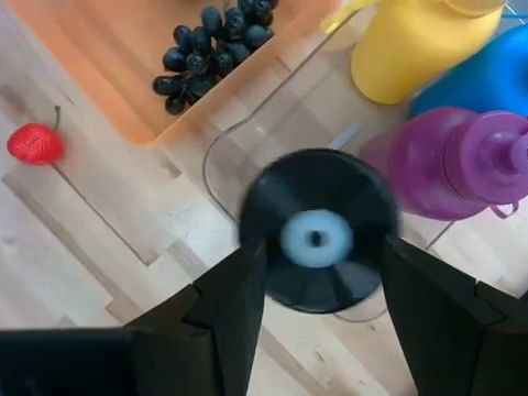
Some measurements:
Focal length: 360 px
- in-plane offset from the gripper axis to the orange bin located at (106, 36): 193 mm left, then 79 mm up
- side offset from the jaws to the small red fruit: 239 mm left
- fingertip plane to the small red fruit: 212 mm
